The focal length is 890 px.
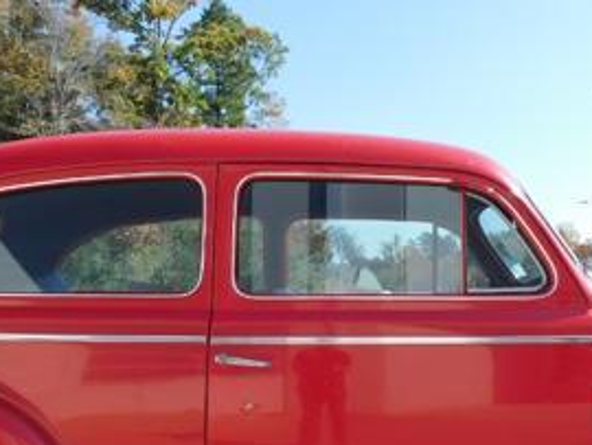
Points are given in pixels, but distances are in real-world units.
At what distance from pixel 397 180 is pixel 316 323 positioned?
1.99ft

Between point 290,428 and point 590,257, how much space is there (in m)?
1.39

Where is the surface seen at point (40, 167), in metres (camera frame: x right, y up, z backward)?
(-0.91, 0.19, -3.33)

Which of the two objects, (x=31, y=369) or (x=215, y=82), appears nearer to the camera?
(x=31, y=369)

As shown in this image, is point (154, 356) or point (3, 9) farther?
point (3, 9)

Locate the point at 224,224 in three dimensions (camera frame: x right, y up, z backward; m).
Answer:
(-0.25, -0.01, -3.18)

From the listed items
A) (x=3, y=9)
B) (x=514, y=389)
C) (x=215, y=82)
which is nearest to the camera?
(x=514, y=389)

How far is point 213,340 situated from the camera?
3.01 metres

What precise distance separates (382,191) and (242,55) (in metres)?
33.3

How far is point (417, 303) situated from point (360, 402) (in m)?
0.40

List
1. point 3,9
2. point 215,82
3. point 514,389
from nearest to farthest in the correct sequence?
1. point 514,389
2. point 215,82
3. point 3,9

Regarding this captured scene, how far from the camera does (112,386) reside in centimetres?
302

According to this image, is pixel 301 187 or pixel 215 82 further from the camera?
pixel 215 82

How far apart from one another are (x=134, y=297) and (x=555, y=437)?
60.1 inches

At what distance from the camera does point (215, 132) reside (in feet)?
10.9

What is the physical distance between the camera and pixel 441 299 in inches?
121

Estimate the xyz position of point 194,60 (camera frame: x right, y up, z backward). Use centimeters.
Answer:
(-278, 446, -2585)

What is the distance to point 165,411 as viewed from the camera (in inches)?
118

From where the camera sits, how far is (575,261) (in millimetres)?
3165

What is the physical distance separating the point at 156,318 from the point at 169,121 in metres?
23.0

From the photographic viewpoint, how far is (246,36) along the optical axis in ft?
100

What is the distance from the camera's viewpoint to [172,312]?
10.1 ft

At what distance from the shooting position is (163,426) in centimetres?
298
